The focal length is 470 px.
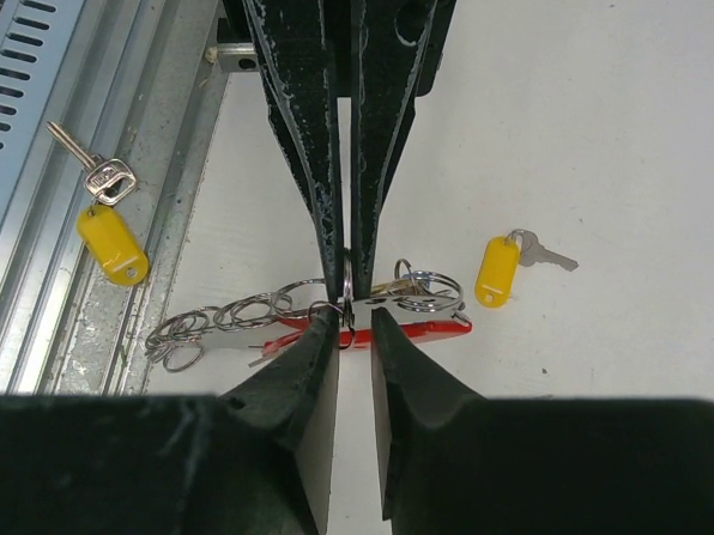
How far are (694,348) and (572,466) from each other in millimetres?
377

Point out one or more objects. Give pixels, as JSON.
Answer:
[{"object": "keyring", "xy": [434, 304]}]

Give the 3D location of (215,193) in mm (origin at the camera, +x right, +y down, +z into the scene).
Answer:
(-82, -43, 268)

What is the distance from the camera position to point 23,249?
0.24 m

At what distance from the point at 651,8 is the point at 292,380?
46.2cm

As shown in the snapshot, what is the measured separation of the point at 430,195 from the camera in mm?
302

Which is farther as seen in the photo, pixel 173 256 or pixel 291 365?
pixel 173 256

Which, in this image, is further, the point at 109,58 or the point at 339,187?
the point at 109,58

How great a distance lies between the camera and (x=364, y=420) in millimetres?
265

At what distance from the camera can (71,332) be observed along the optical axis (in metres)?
0.24

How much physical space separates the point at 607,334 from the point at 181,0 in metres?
0.35

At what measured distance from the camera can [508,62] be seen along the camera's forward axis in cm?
33.8

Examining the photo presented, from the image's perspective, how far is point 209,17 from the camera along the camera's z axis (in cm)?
29.1

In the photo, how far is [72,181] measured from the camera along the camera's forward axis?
25.4 centimetres

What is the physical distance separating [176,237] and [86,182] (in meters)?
0.06

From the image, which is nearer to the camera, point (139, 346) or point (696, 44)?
point (139, 346)

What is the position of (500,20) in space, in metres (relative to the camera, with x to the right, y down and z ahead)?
(0.107, -0.185, 0.344)

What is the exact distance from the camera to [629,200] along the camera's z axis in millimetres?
341
